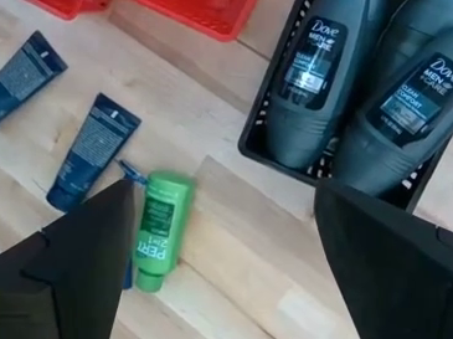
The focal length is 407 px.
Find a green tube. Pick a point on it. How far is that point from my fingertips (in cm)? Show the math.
Where the fingertips would meet: pixel (234, 201), depth ≈ 10.9 cm
Green tube: pixel (160, 229), depth ≈ 31.9 cm
Forward = object depth - fingertip depth = 31.9 - 10.9 = 21.0 cm
Right of the fingertips ≈ -3.8 cm
Down from the fingertips ≈ 5.8 cm
Distance = sqrt(forward^2 + right^2 + down^2) = sqrt(21.0^2 + (-3.8)^2 + 5.8^2) = 22.1 cm
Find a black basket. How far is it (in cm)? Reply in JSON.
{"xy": [257, 144], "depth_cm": 26.7}
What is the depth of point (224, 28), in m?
0.284
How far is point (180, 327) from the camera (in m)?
0.352
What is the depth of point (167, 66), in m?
0.333
